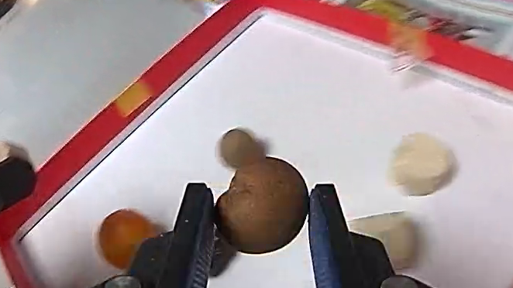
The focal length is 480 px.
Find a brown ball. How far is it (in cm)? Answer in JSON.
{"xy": [263, 208], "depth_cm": 11.4}
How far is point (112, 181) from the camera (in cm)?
29.5
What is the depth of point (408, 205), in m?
0.216
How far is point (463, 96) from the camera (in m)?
0.251
